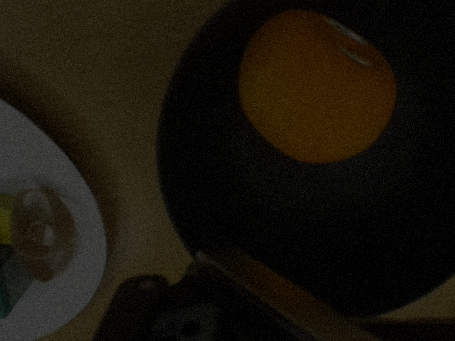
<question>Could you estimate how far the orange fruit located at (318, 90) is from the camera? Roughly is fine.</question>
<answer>17cm</answer>
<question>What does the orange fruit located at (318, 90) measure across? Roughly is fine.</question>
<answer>8cm</answer>
